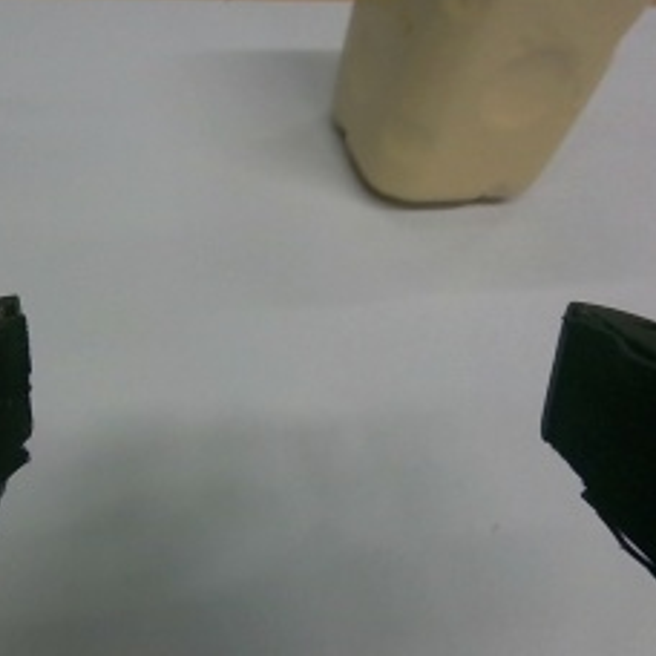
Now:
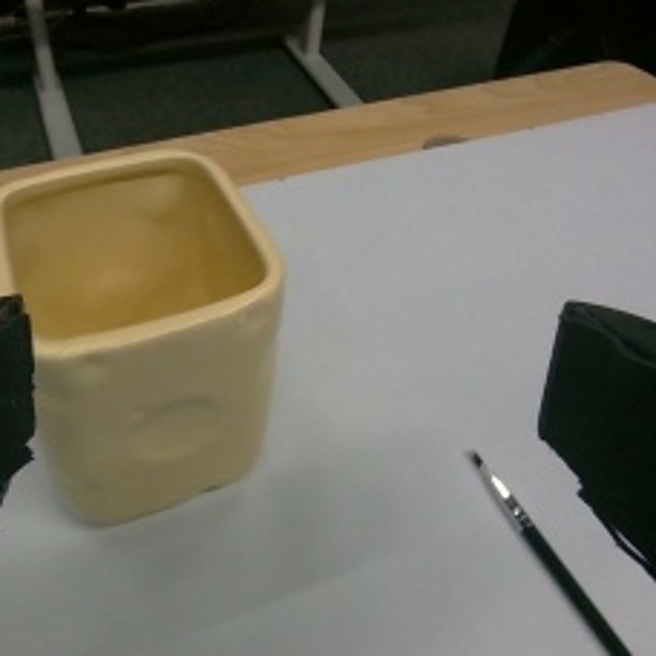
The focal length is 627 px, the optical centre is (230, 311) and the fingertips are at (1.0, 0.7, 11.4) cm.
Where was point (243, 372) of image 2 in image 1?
[611, 34]
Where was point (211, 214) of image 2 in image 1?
out of view
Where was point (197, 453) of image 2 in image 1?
[519, 132]
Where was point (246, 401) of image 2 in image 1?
[583, 81]
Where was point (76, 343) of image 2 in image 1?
out of view
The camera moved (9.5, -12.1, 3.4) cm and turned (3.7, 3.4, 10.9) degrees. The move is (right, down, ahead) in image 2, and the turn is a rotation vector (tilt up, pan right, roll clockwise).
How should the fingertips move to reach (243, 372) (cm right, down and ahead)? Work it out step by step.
In image 1: (611, 34)
Lens distortion: small
Corrected for the turn = (611, 34) rotated by (-3.7, -3.4, -10.9) degrees = (501, 29)
Parallax in y = 29 - 372 = -343 px
Pixels from centre = 29 - 311 = -282 px
Depth = (focal length * move down - pixels from centre * move ahead) / parallax = (627 * (-12.1) - (-282) * 3.4) / (-343) = (-7586.7 - (-958.8)) / (-343) = -6627.9 / (-343) = 19.3 cm
Right of the camera = (x - centre x) * depth / focal length = (243 - 230) * 19.3 / 627 = 0.4 cm
Down from the camera = (y - centre y) * depth / focal length = (372 - 311) * 19.3 / 627 = 1.9 cm
From the fingertips = (right, down, depth) - fingertips = (0.4, 1.9, 19.3) - (1.0, 0.7, 11.4) = (-0.6, 1.2, 7.9) cm
Between the fingers? no
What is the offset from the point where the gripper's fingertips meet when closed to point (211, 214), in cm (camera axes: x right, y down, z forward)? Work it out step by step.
In image 1: out of view, so can't triangulate
Estimated depth ≈ 22.5 cm
Right of the camera = (x - centre x) * depth / focal length = (211 - 230) * 22.5 / 627 = -0.7 cm
Down from the camera = (y - centre y) * depth / focal length = (214 - 311) * 22.5 / 627 = -3.5 cm
From the fingertips = (right, down, depth) - fingertips = (-0.7, -3.5, 22.5) - (1.0, 0.7, 11.4) = (-1.7, -4.2, 11.1) cm
Between the fingers? no
